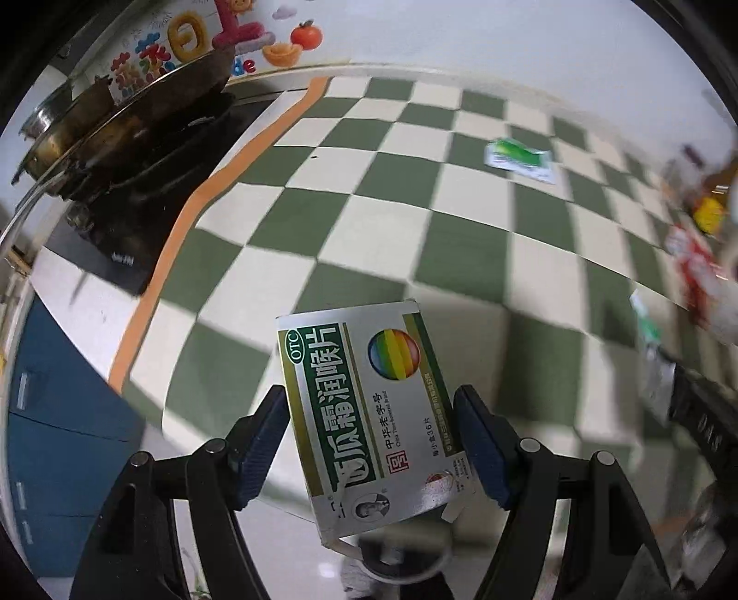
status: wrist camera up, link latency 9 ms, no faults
1. Which is more close to camera, point x=215, y=117 or the medicine box at x=369, y=415?
the medicine box at x=369, y=415
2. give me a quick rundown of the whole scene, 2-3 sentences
A two-fingered gripper is holding a box with Chinese text and an OTC mark above a checkered surface. Metal pans sit on a black stove at the left, with cartoon-style stickers on the wall behind. A small packet lies towards the back, and there's some blurry clutter along the right side.
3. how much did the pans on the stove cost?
Can't tell from the photo.
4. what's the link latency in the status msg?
9 ms
5. Ranking point x=338, y=414 and point x=617, y=315 by distance from the camera, which comes out farther?
point x=617, y=315
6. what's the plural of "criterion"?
The plural of "criterion" is "criteria".
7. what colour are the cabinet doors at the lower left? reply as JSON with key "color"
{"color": "blue"}
8. distance camera point x=219, y=112
Use cm.
29.0 centimetres
